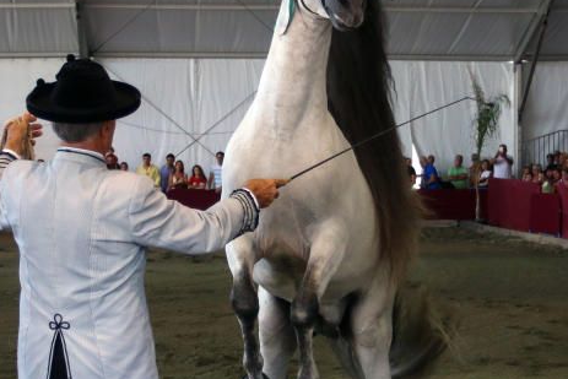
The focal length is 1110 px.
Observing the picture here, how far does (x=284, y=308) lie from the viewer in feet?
14.4

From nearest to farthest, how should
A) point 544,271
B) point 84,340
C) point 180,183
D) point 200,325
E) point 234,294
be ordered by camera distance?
point 84,340
point 234,294
point 200,325
point 544,271
point 180,183

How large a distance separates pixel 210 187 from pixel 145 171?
2.87m

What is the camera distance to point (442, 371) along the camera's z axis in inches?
295

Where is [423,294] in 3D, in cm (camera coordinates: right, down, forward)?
(65, 49, 510)

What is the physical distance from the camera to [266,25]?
76.7 feet

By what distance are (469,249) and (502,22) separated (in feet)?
25.8

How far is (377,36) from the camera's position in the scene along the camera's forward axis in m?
4.48

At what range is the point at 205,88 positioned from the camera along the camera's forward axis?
24608 millimetres

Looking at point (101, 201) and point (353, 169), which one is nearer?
point (101, 201)

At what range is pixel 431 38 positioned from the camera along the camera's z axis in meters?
24.3

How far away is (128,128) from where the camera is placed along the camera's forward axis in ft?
80.1

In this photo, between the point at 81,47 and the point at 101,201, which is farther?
the point at 81,47

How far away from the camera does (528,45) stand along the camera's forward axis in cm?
2415

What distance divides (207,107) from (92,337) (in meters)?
21.8

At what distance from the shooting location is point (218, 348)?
8531 millimetres

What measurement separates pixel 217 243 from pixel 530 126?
22.9 m

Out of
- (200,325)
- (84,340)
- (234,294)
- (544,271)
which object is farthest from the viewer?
(544,271)

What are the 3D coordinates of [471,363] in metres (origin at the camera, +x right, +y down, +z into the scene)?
(1.33, 1.24, 7.80)

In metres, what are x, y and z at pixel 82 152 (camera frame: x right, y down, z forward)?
(-0.55, -0.10, 3.07)

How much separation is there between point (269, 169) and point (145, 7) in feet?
63.3

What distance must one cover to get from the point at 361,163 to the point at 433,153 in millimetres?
21147

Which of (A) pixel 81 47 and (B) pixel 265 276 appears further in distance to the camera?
(A) pixel 81 47
